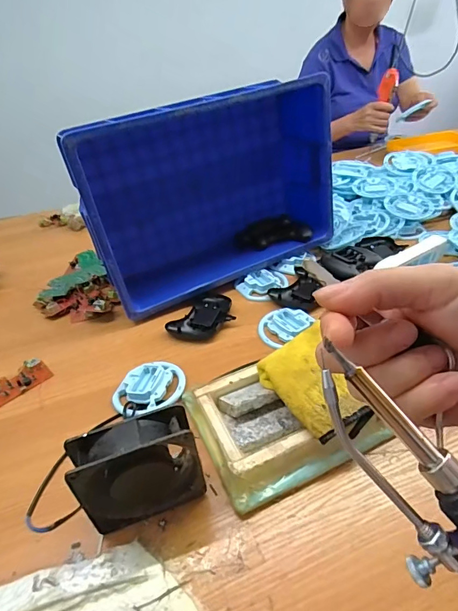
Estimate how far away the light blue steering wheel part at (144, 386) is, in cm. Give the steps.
Opposite edges: (111, 400), (185, 375)
Real size ≈ 11.2 cm
Size in pixels = √((185 - 111)² + (400 - 375)²) = 78 px
Focal length ≈ 390 px
Depth = focal length · real size / size in pixels = 390 · 11.2 / 78 = 56.0 cm
